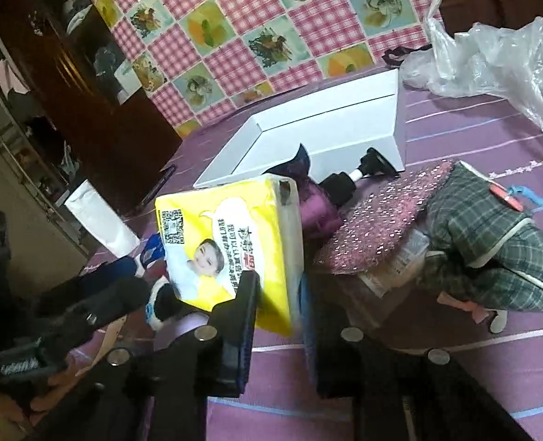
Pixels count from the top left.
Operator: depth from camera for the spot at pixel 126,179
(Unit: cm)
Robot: 111.3cm.
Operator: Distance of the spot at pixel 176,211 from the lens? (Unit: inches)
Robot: 6.1in.
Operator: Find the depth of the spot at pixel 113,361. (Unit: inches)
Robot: 2.5in.
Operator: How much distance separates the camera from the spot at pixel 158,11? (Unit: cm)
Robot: 52.3cm.
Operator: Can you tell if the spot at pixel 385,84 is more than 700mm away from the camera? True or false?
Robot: False.
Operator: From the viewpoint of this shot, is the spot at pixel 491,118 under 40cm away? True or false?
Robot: True.
